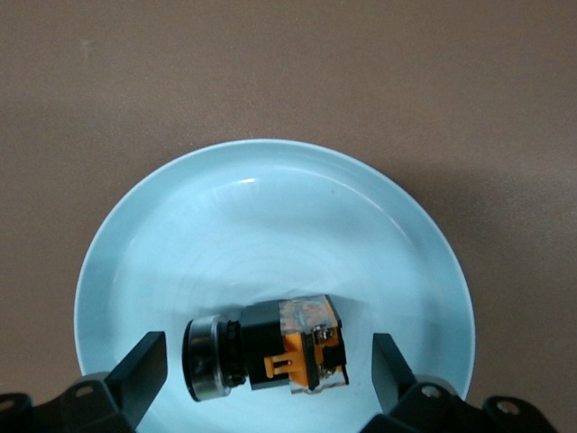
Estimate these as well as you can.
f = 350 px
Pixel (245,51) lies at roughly 16.0 cm from the camera.
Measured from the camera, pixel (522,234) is 16.3 cm away.
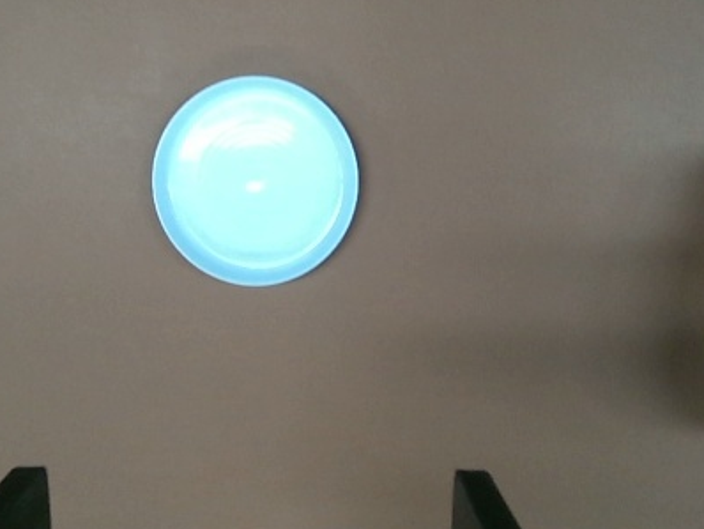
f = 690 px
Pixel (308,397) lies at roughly 65.1 cm from the camera.
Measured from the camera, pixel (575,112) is 61.3 cm away.
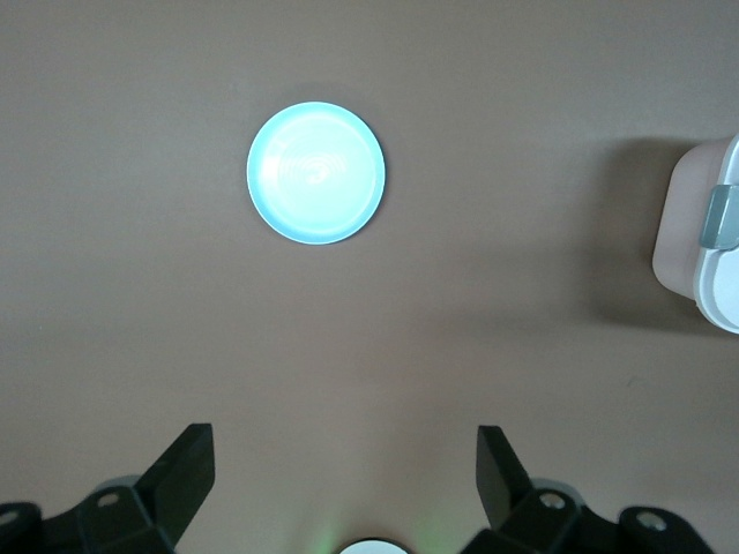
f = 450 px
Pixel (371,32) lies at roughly 57.5 cm from the camera.
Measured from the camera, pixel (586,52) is 56.9 cm away.
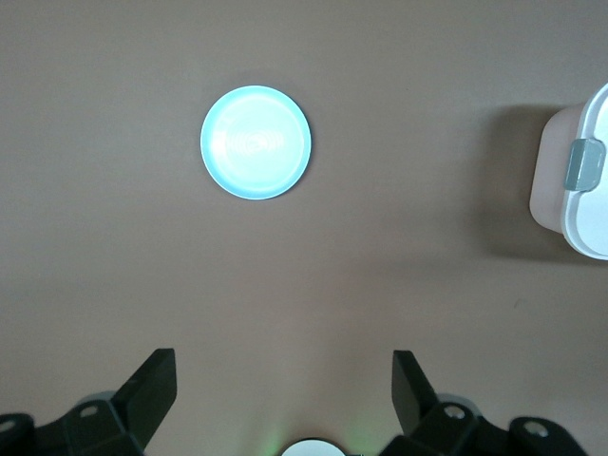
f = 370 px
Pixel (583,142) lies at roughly 45.9 cm from the camera.
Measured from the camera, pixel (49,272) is 68.9 cm away.
